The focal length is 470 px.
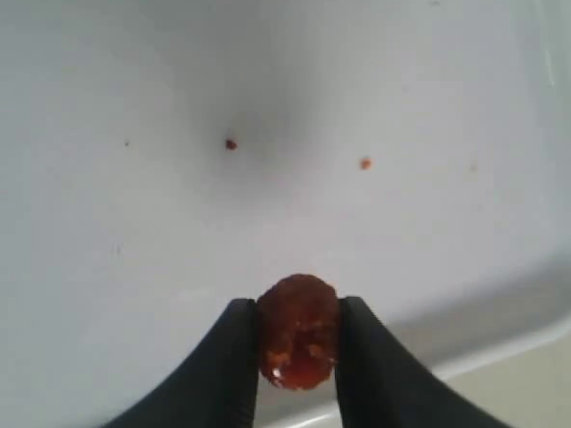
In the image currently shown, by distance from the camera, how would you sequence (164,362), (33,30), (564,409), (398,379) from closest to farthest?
1. (398,379)
2. (33,30)
3. (164,362)
4. (564,409)

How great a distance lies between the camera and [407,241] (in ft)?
0.513

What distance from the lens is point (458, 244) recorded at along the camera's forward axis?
16.0cm

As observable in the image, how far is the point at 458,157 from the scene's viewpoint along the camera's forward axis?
0.501ft

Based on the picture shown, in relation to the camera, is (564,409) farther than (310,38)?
Yes

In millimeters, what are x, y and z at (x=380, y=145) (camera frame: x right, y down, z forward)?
(30, -22, 148)

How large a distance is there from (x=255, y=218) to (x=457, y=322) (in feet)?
0.265

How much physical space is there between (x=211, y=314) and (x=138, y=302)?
23 mm

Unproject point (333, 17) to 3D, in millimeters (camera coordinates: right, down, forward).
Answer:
(14, -57, 137)

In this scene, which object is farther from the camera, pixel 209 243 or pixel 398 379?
pixel 209 243

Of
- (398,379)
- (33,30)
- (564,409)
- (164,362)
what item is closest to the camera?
(398,379)

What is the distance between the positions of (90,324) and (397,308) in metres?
0.098

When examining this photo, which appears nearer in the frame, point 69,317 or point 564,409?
point 69,317

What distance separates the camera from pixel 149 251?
0.473 feet

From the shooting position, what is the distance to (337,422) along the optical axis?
17.0cm

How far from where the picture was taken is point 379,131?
14.7 centimetres

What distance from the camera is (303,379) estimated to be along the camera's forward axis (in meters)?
0.108

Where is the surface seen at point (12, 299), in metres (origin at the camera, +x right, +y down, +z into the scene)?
(-0.080, 0.025, 0.142)

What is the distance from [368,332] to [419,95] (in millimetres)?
82

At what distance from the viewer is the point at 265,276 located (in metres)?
0.151

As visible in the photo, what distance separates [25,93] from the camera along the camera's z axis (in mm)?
130

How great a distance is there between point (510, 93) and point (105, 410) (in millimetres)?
163
